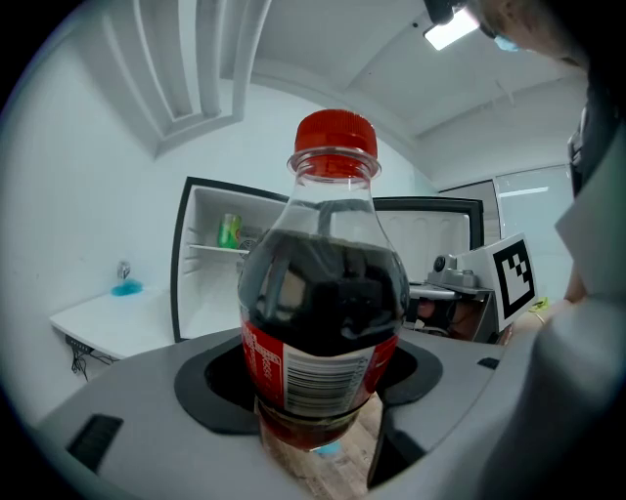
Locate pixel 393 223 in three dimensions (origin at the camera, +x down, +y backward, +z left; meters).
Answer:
(-0.068, -0.322, -0.192)

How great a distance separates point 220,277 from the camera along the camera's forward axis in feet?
1.688

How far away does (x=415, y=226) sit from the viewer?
294 millimetres

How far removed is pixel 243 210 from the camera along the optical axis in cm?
48.3

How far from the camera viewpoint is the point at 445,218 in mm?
258

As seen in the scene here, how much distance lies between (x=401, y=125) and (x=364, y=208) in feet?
9.025

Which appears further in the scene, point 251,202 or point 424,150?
point 424,150

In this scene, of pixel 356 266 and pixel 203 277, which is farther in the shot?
pixel 203 277

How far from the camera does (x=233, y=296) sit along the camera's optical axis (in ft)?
1.761

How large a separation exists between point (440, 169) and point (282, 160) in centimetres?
256.9

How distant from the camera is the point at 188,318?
1.135ft

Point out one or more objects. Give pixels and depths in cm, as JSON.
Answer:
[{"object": "bottle", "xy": [326, 303], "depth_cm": 4.6}]

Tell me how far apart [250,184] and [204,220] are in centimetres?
46.4

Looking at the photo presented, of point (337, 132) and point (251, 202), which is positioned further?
point (251, 202)

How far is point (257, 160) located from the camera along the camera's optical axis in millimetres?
800

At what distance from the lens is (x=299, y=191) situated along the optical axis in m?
0.068

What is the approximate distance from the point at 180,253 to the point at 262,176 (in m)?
0.699

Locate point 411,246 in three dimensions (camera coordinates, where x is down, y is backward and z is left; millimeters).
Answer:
(-11, -298, -222)
